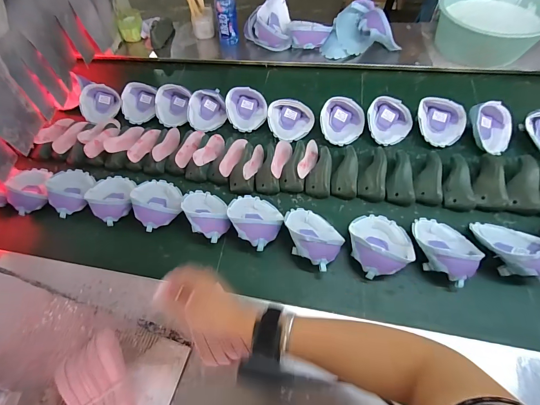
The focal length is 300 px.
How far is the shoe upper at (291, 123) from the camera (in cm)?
84.4
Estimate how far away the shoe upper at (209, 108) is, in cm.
89.4
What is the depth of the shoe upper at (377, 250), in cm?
62.0
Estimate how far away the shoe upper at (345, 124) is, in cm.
81.7
